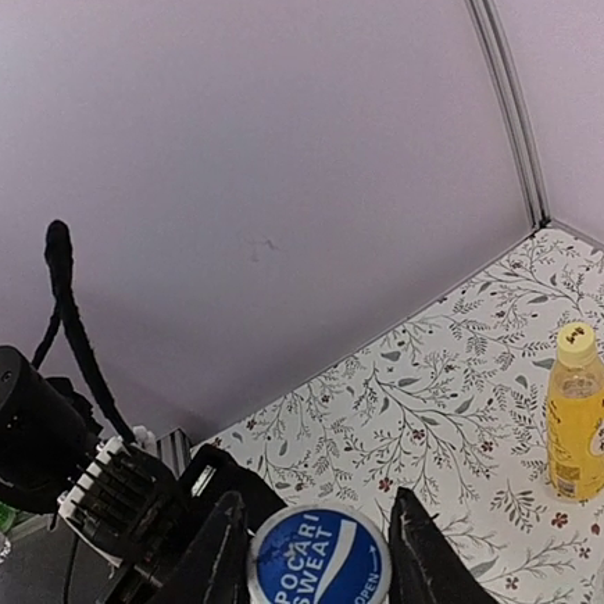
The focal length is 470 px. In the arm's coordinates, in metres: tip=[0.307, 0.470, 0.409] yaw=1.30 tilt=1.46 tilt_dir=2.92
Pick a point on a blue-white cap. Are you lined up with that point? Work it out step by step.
Blue-white cap: pixel (321, 563)
Going straight down, the gripper lands: below the picture
Offset right in the picture ≈ 0.002 m
Offset up in the picture ≈ -0.015 m, after correcting for the viewing angle (in raw pixels, the point is above the landing spot)
Picture right, in the arm's axes = (cos(yaw), sin(yaw)) = (cos(1.30), sin(1.30)) = (0.267, 0.964)
Picture up, in the arm's axes = (-sin(yaw), cos(yaw)) = (-0.964, 0.267)
Move = offset right · picture right + offset up · picture up = 0.002 · (0.267, 0.964) + (-0.015) · (-0.964, 0.267) = (0.015, -0.002) m
New position = tip + move = (0.307, 0.470) + (0.015, -0.002) = (0.322, 0.468) m
Distance to move = √(0.015² + (-0.002)²) = 0.015 m
Lined up (within 0.02 m)? 0.015 < 0.02, so yes
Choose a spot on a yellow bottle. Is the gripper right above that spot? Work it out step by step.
Yellow bottle: pixel (578, 424)
Going straight down, the gripper lands: below the picture
Offset right in the picture ≈ 0.112 m
Offset up in the picture ≈ 0.154 m
Picture right, in the arm's axes = (cos(yaw), sin(yaw)) = (cos(1.30), sin(1.30)) = (0.267, 0.964)
Picture up, in the arm's axes = (-sin(yaw), cos(yaw)) = (-0.964, 0.267)
Move = offset right · picture right + offset up · picture up = 0.112 · (0.267, 0.964) + 0.154 · (-0.964, 0.267) = (-0.119, 0.149) m
New position = tip + move = (0.307, 0.470) + (-0.119, 0.149) = (0.188, 0.619) m
Distance to move = √((-0.119)² + 0.149²) = 0.191 m
Lined up (within 0.02 m)? 0.191 ≥ 0.02, so no
